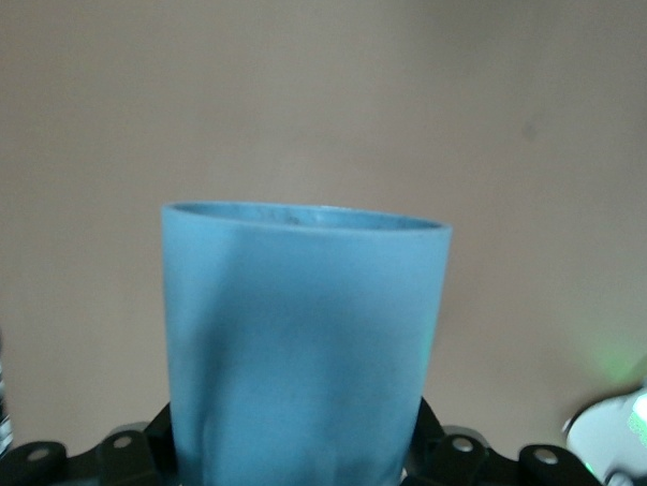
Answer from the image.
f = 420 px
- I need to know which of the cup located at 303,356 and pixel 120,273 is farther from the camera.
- Pixel 120,273.
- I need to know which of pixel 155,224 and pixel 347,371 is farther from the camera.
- Pixel 155,224.
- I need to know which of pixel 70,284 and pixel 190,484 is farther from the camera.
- Pixel 70,284.
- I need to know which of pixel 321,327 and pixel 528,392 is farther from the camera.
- Pixel 528,392.
